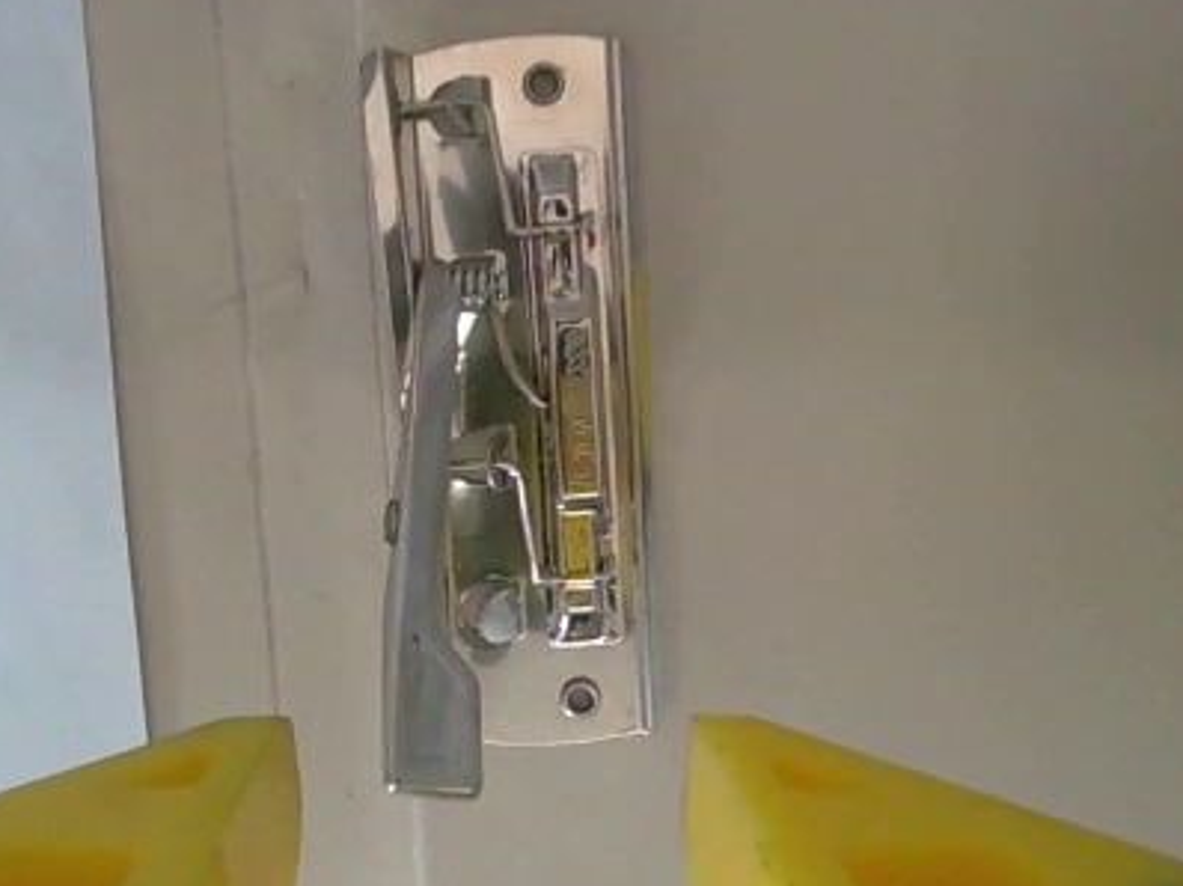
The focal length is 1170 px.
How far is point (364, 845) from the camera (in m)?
0.175
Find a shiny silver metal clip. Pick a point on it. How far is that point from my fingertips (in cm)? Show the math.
Where the fingertips would meet: pixel (491, 782), depth: about 9.3 cm
Shiny silver metal clip: pixel (497, 141), depth: about 16.5 cm
Forward = object depth - fingertip depth = 16.5 - 9.3 = 7.2 cm
Right of the fingertips: about 0.2 cm
Down from the fingertips: about -6.4 cm
Straight-line distance = sqrt(forward^2 + right^2 + down^2) = sqrt(7.2^2 + 0.2^2 + (-6.4)^2) = 9.6 cm
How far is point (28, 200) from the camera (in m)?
0.167
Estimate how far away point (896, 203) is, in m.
0.166
